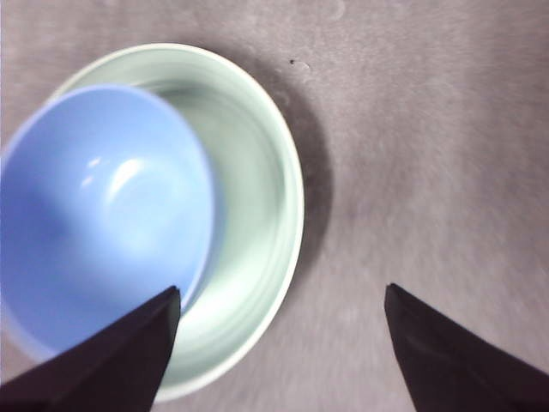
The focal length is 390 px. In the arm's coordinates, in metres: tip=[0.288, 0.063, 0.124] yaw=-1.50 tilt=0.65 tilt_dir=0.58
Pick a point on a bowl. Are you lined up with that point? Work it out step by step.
Bowl: pixel (93, 215)
Going straight down, the gripper lands at: (343, 290)
Gap right in the image: about -0.158 m
Gap up in the image: about 0.046 m
Image right, in the arm's axes = (cos(yaw), sin(yaw)) = (cos(-1.50), sin(-1.50)) = (0.071, -0.997)
Image up, in the arm's axes = (-sin(yaw), cos(yaw)) = (0.997, 0.071)
Move = gap right * image right + gap up * image up = -0.158 * (0.071, -0.997) + 0.046 * (0.997, 0.071) = (0.035, 0.161) m
Target = tip + move = (0.288, 0.063) + (0.035, 0.161) = (0.323, 0.224) m
Distance to move = sqrt(0.035^2 + 0.161^2) = 0.165 m
Lined up (within 0.02 m)? 0.165 >= 0.02, so no
